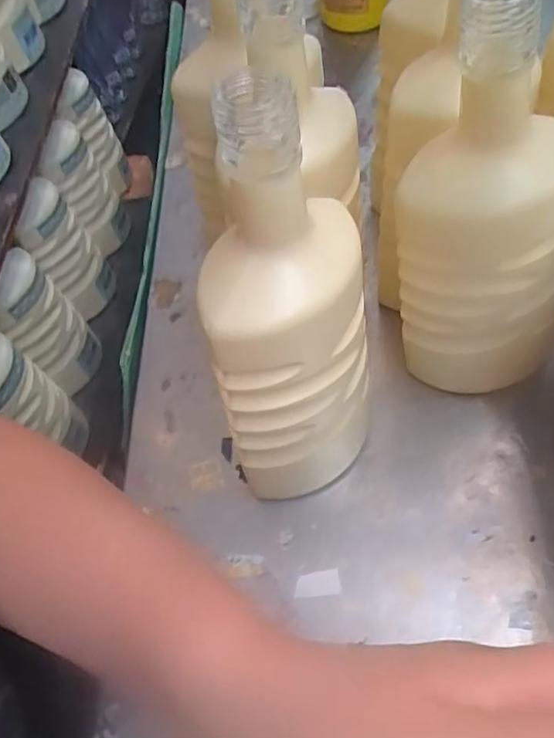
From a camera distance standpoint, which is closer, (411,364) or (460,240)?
(460,240)

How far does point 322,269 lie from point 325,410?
9.0cm

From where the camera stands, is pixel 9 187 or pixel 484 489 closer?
pixel 484 489

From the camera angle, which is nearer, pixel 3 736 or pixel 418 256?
pixel 3 736

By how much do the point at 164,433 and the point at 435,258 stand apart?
0.22 meters

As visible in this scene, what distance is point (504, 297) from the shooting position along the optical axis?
13.03 inches

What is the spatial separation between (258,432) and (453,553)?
144mm

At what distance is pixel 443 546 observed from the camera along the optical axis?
36.3cm

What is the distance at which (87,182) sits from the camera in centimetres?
76.7

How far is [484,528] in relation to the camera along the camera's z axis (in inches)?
14.44

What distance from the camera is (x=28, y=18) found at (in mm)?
628

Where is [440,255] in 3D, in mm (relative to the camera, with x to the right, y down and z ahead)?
(86, -59, 313)

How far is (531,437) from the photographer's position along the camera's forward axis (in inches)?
15.54

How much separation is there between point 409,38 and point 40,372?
493 millimetres

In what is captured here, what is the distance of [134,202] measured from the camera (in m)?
0.90

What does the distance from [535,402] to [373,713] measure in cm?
27.8

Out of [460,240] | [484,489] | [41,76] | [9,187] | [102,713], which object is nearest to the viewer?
[460,240]

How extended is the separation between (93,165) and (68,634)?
65.4 centimetres

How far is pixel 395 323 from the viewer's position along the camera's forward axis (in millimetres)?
474

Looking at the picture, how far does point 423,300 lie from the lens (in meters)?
0.35

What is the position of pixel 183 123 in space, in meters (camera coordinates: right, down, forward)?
(-0.059, -0.155, 0.383)

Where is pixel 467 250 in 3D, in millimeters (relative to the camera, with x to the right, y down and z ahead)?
(98, -61, 305)

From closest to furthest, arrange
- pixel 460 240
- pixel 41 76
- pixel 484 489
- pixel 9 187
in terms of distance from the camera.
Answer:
1. pixel 460 240
2. pixel 484 489
3. pixel 9 187
4. pixel 41 76
